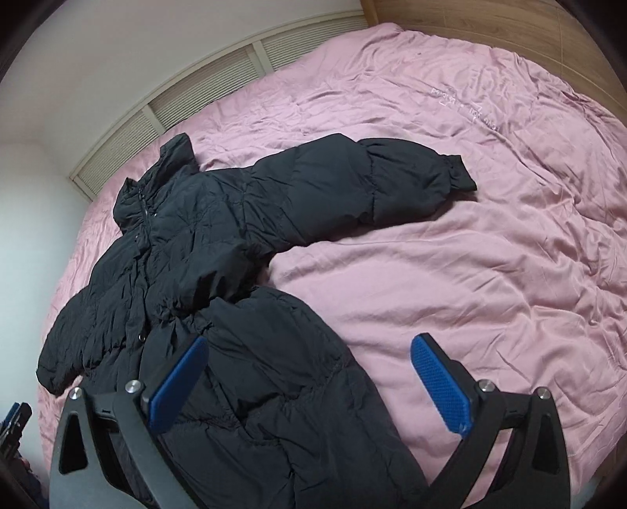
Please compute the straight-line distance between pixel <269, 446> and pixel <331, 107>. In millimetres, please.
Approx. 678 mm

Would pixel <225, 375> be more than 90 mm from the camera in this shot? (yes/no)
Yes

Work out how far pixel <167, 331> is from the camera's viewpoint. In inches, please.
Approx. 9.8 in

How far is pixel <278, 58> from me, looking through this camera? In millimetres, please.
Approx. 988 mm

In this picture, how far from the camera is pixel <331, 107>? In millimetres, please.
Approx. 527 mm

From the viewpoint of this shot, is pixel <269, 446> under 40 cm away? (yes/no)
Yes

